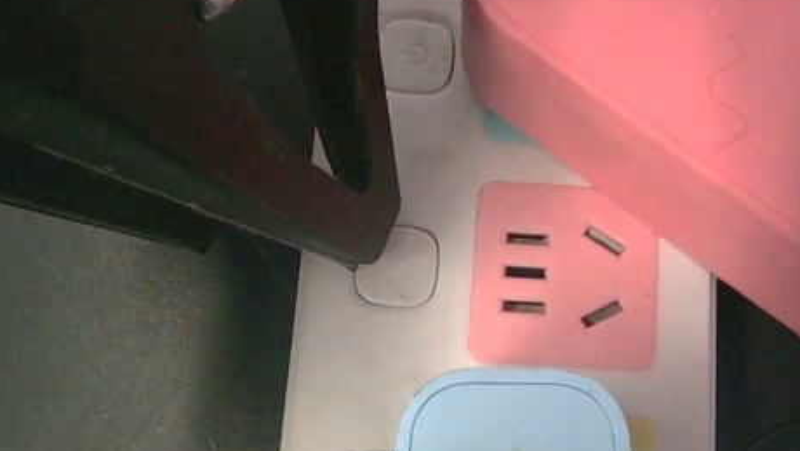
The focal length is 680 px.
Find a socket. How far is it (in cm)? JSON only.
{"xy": [564, 265], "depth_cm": 12.5}
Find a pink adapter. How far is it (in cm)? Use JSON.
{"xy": [773, 70], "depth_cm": 10.0}
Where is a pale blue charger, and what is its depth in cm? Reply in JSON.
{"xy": [503, 448], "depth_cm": 8.8}
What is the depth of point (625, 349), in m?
0.122
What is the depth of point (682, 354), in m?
0.122
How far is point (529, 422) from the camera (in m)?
0.089
